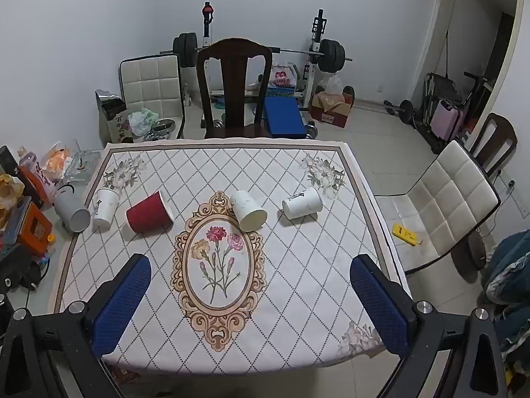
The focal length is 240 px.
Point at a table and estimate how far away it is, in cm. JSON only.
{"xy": [291, 311], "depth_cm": 45.2}
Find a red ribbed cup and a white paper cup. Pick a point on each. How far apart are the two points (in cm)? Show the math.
Red ribbed cup: pixel (149, 217), depth ≈ 52.4 cm
White paper cup: pixel (105, 207), depth ≈ 54.0 cm
Offset in the image plane ≈ 14.3 cm
Depth offset = 54.0 - 52.4 = 1.6 cm
Total distance = √(offset in the image plane² + depth offset²) = √(14.3² + 1.6²) = 14.4 cm
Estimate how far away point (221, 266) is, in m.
0.516
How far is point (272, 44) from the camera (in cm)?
199.2
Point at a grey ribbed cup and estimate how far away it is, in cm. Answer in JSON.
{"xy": [72, 210], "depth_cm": 49.5}
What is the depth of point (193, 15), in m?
1.674
